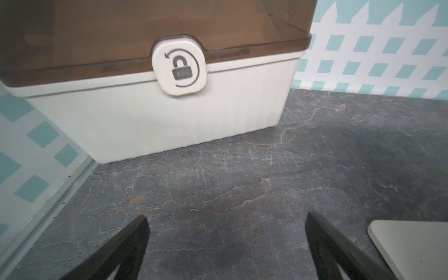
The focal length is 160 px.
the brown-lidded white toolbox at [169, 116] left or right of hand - left
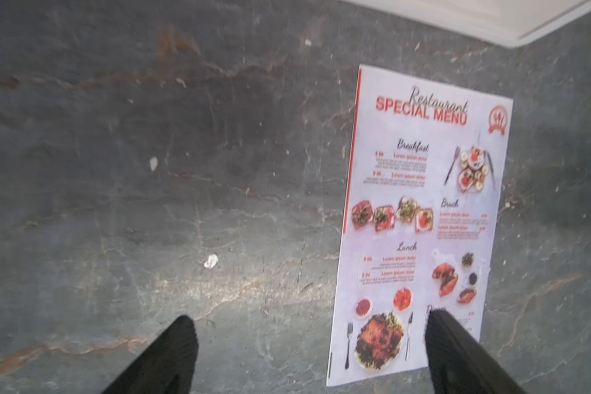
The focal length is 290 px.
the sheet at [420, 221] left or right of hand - right
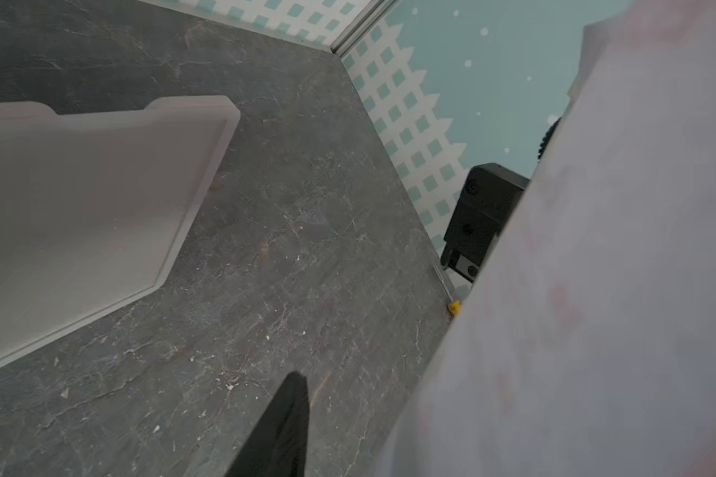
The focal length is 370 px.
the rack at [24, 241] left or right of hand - left
